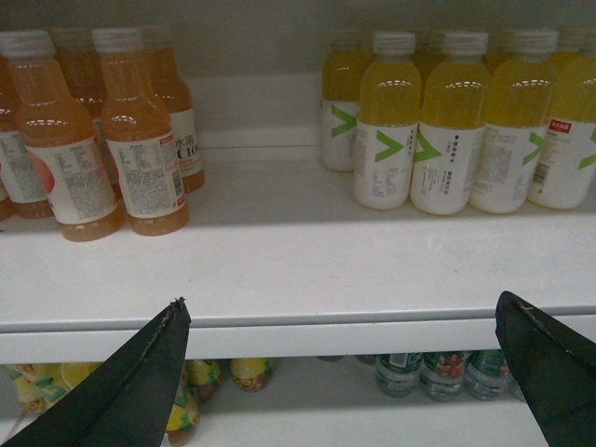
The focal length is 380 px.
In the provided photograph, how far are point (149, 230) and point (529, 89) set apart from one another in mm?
404

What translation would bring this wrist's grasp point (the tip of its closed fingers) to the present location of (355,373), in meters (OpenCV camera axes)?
(0.070, 0.198, 0.493)

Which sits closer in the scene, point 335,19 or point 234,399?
point 335,19

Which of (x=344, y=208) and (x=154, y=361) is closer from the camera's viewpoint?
(x=154, y=361)

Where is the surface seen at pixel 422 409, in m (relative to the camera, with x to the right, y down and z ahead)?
(0.168, 0.252, 0.538)

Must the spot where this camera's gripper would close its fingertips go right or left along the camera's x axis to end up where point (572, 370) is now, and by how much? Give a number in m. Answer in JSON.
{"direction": "right", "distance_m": 0.046}

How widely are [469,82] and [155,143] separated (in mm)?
305

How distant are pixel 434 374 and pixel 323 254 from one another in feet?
0.96

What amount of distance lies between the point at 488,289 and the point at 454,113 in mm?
173

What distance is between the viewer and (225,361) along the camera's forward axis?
22.95 inches

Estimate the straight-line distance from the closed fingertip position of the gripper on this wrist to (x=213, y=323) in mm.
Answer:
218

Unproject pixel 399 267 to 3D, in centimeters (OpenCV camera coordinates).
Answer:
(8.6, 3.0, 34.6)

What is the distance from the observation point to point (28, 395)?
1.673ft

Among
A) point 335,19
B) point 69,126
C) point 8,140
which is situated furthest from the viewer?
point 335,19

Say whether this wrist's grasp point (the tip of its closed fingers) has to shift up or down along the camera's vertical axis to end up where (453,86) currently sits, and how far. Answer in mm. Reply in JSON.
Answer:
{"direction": "up", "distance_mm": 166}

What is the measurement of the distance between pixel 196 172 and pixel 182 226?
0.11 metres

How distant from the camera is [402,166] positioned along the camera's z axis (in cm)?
40.1

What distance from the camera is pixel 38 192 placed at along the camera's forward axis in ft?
1.39

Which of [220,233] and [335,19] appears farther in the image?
[335,19]

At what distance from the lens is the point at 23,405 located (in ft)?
1.72

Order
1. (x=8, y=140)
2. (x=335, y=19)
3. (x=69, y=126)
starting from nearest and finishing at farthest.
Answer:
(x=69, y=126) → (x=8, y=140) → (x=335, y=19)

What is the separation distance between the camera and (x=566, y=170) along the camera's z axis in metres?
0.40

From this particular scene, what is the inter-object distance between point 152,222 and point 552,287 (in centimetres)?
38.5

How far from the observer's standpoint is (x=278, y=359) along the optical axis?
0.61 m

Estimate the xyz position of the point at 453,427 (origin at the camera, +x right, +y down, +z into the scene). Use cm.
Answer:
(20.5, 26.7, 51.3)

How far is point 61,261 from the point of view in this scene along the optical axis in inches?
14.35

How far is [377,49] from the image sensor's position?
14.35 inches
